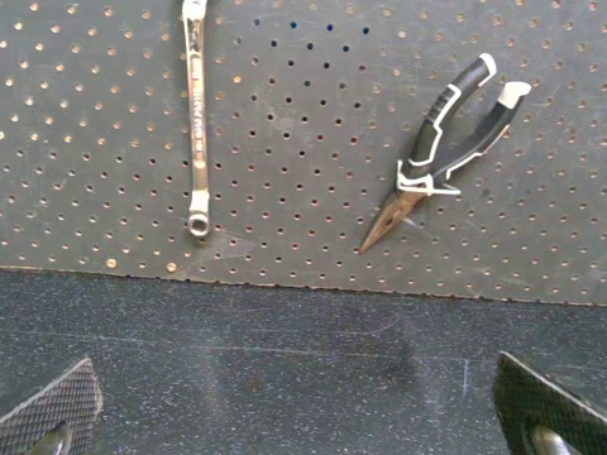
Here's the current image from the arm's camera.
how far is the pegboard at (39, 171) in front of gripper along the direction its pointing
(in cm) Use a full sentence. Along the gripper's pointing direction, the pegboard at (39, 171) lies ahead of the fingertips by 22.6 cm.
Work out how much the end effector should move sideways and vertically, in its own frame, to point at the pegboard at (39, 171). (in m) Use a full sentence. Aligning the claw with the pegboard at (39, 171) in the end effector's frame takes 0.211 m left and 0.030 m down.
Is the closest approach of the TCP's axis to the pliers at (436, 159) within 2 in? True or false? false
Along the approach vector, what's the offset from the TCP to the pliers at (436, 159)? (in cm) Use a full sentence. For the fingertips to be even with the pliers at (436, 159), the arm must advance 24.7 cm.
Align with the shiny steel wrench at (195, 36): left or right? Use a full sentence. With respect to the fingers, the shiny steel wrench at (195, 36) is located on the left.
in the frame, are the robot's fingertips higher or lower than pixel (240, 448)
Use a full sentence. In the frame, the robot's fingertips appear higher than pixel (240, 448).
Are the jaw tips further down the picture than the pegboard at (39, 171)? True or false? True.
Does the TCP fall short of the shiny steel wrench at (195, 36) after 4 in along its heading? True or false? true
